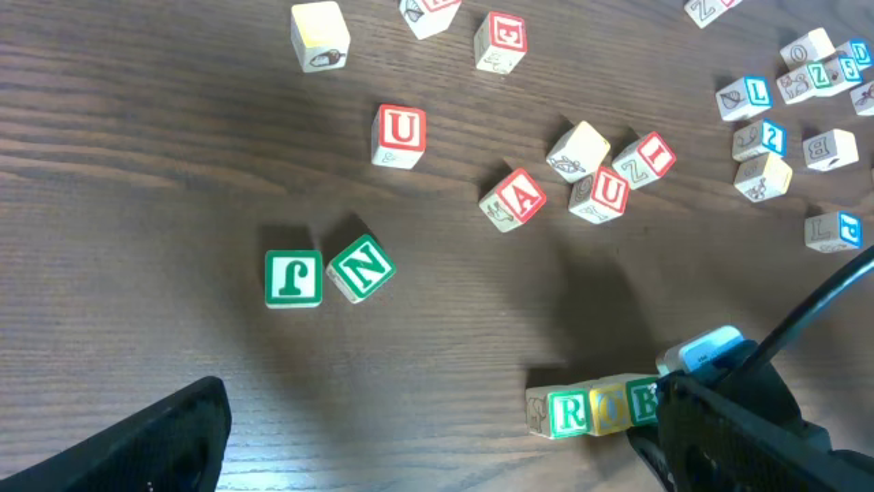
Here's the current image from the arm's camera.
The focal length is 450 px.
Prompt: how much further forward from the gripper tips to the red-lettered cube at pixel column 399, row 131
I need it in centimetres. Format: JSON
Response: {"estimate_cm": 21.9}

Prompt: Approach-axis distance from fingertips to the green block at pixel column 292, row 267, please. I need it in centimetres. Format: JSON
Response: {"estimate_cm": 14.7}

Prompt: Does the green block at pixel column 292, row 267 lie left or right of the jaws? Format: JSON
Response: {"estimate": "left"}

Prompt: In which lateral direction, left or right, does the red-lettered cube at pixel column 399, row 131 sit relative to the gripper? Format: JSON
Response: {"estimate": "left"}

